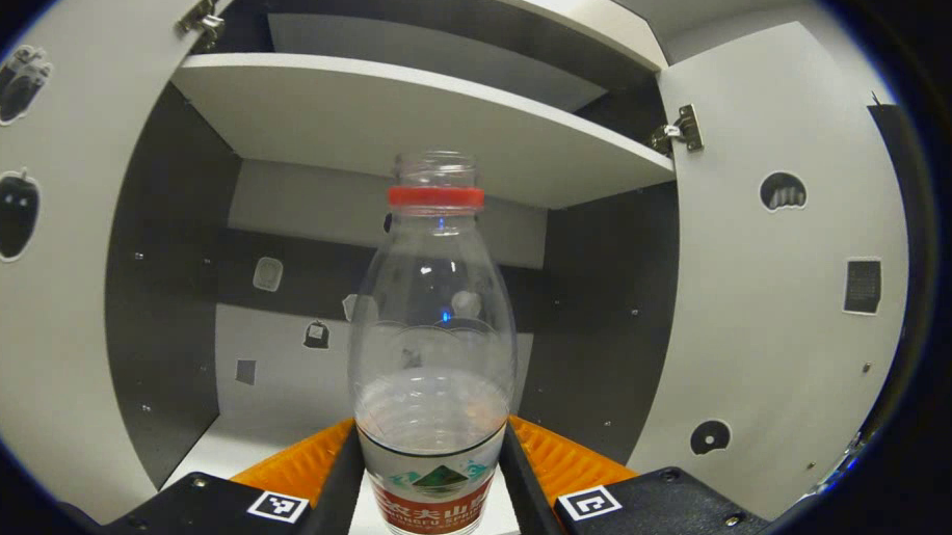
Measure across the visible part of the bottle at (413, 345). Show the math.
Actual size: about 5.1 cm
Opposite edges: (350, 342), (516, 351)
Size in the image = sqrt((516 - 350)^2 + (351 - 342)^2) = 166 px
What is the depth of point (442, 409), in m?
0.09
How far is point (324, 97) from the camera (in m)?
0.22
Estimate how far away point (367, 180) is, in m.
0.43
